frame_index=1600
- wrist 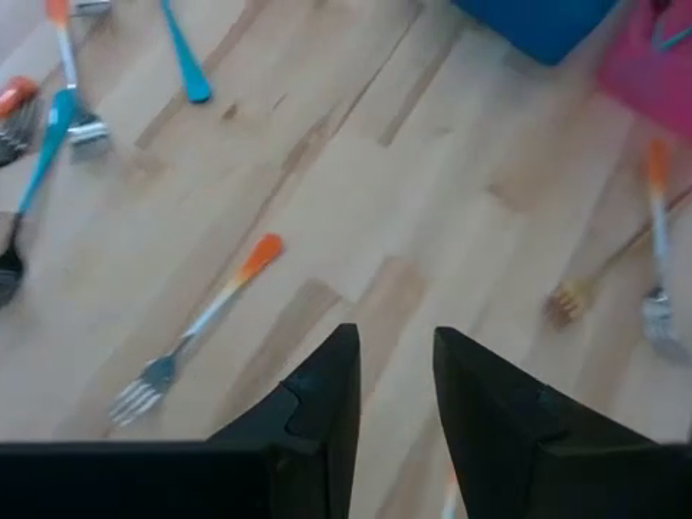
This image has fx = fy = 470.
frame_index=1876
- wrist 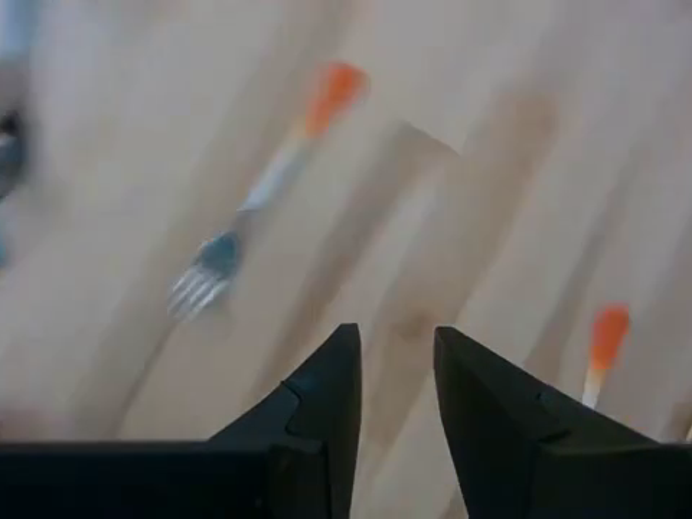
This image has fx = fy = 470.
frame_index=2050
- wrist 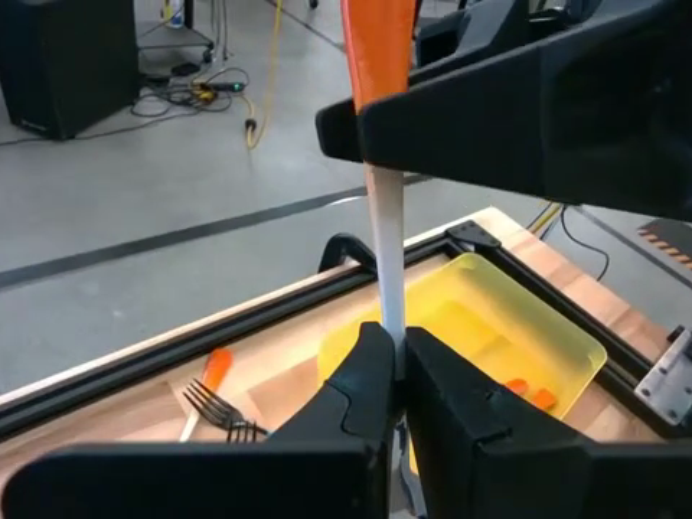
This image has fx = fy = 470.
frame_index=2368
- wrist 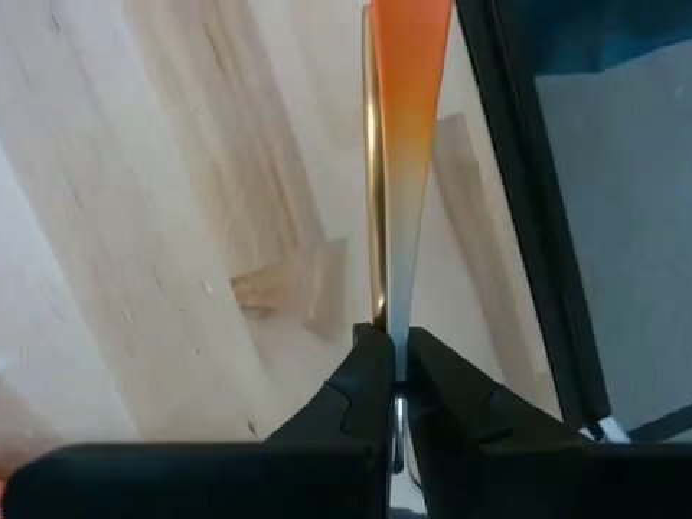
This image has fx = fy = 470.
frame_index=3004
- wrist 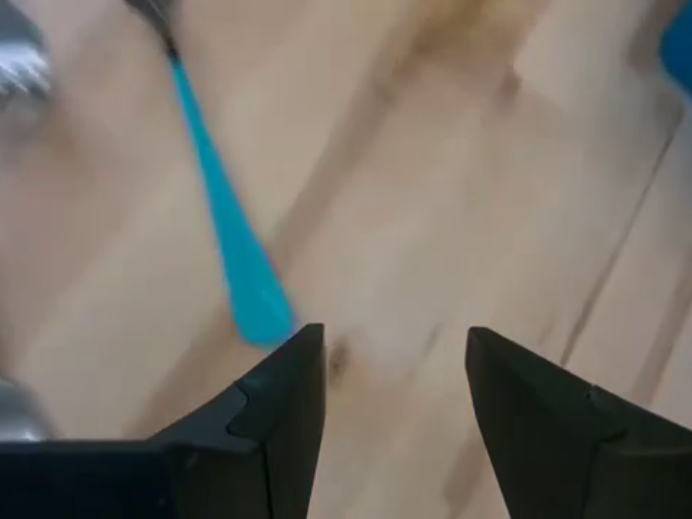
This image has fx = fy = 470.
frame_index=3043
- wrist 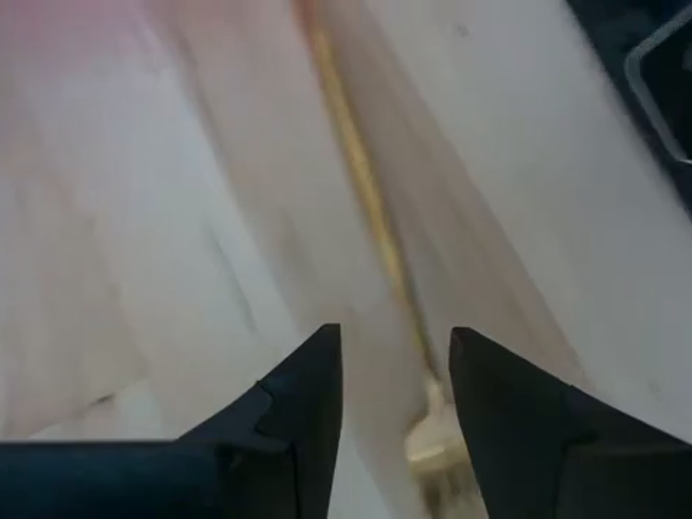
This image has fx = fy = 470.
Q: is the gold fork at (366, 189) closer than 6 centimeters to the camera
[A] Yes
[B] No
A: B
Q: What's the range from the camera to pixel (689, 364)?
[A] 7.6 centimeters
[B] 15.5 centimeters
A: B
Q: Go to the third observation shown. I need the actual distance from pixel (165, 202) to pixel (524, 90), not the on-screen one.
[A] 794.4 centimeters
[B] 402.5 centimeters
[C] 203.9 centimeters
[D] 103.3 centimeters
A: C
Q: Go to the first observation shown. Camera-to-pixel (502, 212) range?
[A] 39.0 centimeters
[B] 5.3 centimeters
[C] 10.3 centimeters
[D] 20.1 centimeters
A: A
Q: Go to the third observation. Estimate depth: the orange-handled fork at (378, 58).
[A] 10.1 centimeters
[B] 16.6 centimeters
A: A
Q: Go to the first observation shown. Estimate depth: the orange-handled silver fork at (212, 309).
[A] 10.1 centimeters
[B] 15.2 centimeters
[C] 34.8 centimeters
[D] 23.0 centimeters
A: C
